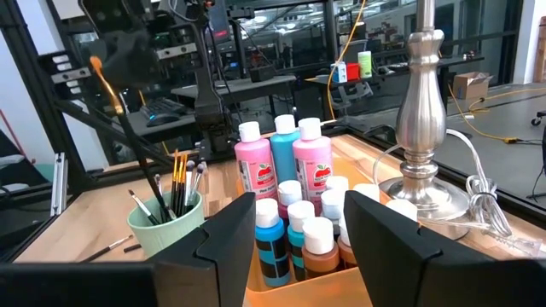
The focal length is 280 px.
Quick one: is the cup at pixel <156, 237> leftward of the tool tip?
Yes

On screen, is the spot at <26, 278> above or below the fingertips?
Below

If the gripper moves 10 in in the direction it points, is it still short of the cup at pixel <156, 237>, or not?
No

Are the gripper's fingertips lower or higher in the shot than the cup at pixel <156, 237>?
Higher

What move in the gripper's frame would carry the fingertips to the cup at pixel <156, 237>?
Left 5.3 in, down 4.7 in, forward 5.3 in

